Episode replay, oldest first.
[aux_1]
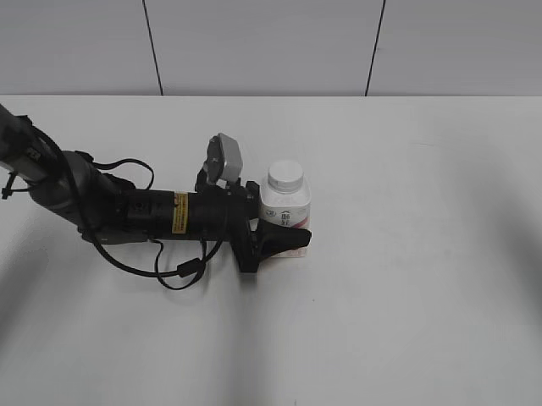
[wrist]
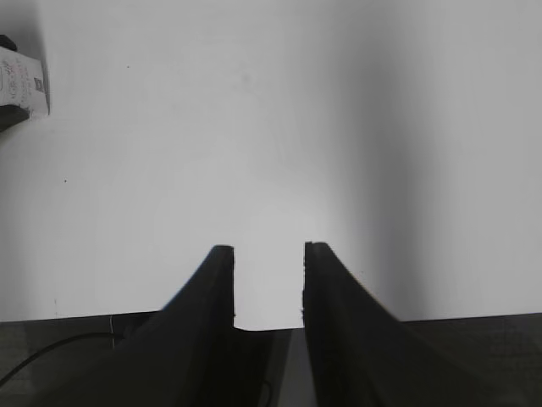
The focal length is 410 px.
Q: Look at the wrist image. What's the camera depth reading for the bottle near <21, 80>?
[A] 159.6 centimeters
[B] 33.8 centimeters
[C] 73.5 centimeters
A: [B]
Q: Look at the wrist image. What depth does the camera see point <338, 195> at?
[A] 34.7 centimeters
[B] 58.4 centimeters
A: [A]
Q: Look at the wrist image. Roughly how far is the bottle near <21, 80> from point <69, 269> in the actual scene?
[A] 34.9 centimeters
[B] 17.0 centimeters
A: [B]
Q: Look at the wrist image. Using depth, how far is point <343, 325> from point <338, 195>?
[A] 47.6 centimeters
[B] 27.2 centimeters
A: [B]
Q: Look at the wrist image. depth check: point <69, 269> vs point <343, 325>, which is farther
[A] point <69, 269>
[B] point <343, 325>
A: [A]
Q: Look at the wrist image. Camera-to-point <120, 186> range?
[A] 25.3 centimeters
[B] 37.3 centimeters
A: [B]
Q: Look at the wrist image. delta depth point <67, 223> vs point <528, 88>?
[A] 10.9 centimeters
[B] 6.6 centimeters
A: [B]
